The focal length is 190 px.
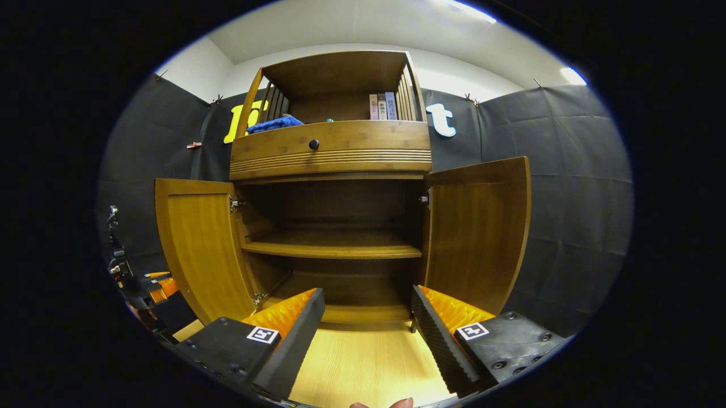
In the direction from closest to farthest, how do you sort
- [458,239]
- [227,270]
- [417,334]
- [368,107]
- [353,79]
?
[458,239]
[227,270]
[417,334]
[353,79]
[368,107]

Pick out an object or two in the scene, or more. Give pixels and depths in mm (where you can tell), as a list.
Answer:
- blue cloth (275, 123): 442 mm
- shoe cabinet (332, 170): 417 mm
- pale wooden floor (363, 362)
- small round knob (313, 144): 393 mm

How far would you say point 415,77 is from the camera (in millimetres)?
413

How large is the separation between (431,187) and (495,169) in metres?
0.208

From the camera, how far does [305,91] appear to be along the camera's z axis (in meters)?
0.691

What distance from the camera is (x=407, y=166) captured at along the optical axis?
1.365 feet

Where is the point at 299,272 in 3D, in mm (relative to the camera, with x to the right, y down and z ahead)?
(-339, 384, 852)

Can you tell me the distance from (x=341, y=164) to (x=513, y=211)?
1.199 ft

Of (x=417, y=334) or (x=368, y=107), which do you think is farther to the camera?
(x=368, y=107)

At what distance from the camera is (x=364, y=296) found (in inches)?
26.22

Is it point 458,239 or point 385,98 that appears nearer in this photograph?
point 458,239

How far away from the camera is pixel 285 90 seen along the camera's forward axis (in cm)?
65.0

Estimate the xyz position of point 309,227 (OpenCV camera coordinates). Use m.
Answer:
(-0.256, 0.102, 0.819)

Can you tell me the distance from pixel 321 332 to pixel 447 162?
118.4cm

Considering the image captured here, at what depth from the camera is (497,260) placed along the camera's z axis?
19.0 centimetres

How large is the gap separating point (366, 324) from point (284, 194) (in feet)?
2.479

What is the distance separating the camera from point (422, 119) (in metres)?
0.421

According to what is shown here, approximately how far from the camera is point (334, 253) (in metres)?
0.467
